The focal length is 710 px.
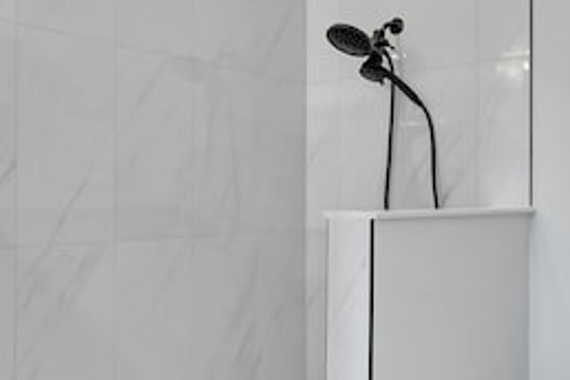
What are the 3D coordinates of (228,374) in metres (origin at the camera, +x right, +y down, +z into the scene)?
(-0.18, 0.61, 2.38)

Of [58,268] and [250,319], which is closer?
[58,268]

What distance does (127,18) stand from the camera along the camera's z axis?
2075mm

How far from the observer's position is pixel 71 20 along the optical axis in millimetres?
1941

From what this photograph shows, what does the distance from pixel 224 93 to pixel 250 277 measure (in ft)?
2.08

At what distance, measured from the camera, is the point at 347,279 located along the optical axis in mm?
1612

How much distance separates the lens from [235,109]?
7.89 feet

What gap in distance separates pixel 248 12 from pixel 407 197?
0.85 m

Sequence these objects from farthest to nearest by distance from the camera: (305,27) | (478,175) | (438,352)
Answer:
(305,27) > (478,175) > (438,352)

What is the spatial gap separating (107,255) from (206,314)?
16.8 inches

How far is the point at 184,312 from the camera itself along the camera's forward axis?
2231mm

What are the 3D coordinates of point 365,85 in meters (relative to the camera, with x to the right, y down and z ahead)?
(0.30, -0.38, 2.53)

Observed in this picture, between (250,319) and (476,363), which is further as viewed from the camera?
(250,319)

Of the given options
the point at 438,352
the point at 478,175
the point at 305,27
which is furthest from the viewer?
the point at 305,27

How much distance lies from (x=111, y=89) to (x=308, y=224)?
0.97m

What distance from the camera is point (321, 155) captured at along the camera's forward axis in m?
2.66

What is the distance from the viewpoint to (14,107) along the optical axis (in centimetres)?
183

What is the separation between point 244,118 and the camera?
2.44 metres

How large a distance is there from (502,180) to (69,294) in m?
1.33

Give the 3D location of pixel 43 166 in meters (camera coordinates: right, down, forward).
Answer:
(-0.61, -0.06, 1.89)

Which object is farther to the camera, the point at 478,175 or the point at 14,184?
the point at 478,175

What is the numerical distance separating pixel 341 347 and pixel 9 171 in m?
0.93

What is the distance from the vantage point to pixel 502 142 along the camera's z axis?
2.20 m
